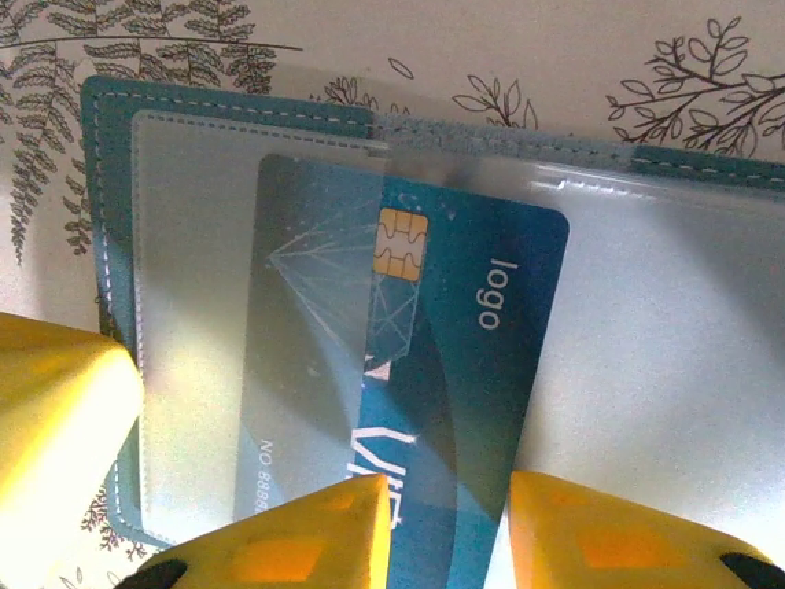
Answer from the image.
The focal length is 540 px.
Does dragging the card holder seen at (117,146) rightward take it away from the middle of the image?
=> No
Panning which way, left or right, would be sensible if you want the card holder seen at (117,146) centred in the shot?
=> Left
